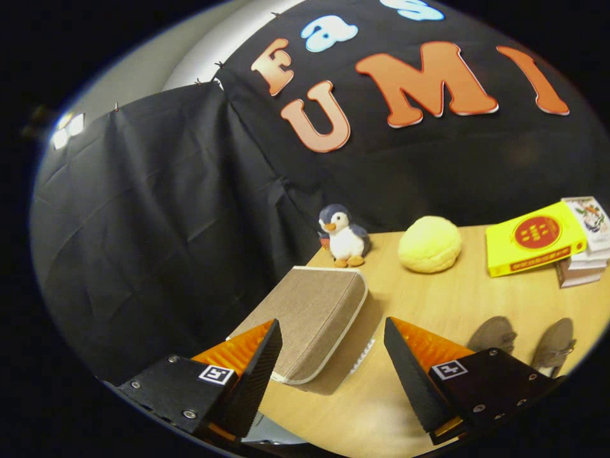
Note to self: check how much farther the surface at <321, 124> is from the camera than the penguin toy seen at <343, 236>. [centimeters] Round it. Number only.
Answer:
11
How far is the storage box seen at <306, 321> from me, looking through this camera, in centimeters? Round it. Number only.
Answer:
32
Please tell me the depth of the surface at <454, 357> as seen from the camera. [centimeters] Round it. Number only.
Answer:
7
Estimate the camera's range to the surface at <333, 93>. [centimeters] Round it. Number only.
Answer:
64
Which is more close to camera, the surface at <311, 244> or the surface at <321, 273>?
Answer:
surface at <321, 273>
